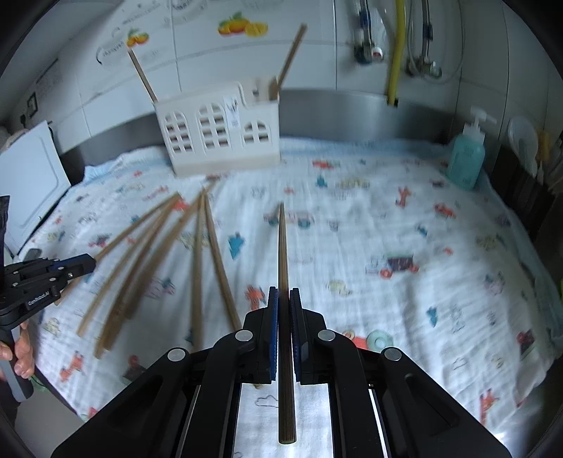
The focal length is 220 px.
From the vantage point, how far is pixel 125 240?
233 millimetres

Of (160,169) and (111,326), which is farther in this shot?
(160,169)

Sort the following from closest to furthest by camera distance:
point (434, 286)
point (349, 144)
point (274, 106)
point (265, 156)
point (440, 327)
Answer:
point (440, 327), point (434, 286), point (274, 106), point (265, 156), point (349, 144)

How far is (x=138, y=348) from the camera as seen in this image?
0.451ft

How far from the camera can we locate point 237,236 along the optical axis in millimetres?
225

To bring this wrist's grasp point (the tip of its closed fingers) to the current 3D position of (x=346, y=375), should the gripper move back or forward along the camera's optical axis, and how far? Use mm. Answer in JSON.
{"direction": "back", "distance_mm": 76}

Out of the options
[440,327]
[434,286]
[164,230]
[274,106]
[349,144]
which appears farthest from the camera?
[349,144]

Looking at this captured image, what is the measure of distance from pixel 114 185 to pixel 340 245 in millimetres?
464

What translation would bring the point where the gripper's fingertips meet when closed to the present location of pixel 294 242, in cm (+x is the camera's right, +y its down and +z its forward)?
(1.2, -3.4, 8.8)

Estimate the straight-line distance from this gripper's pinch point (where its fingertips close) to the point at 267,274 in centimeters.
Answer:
6.3

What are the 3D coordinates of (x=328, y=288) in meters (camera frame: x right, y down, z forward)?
(0.040, 0.041, 0.177)

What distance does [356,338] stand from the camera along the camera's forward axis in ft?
0.468

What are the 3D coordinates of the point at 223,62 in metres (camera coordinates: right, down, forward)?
(-0.116, -0.359, 0.320)

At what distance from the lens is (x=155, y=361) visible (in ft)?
0.430

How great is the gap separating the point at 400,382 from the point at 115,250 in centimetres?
30.5

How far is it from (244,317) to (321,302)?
0.063 metres

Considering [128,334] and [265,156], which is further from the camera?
[265,156]

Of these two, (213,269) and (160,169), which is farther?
(160,169)

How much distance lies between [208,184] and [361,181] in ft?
0.754

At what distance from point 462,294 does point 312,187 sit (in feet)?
0.748

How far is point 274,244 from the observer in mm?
216

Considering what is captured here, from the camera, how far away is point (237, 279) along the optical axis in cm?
18.7

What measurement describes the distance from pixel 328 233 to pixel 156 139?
452mm

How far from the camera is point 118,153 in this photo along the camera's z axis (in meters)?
0.422

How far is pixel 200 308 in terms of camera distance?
0.165m

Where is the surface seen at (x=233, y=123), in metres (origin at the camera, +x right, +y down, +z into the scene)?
(-0.068, -0.168, 0.278)

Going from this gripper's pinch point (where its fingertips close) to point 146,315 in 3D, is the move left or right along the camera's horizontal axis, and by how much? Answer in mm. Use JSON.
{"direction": "left", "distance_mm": 122}
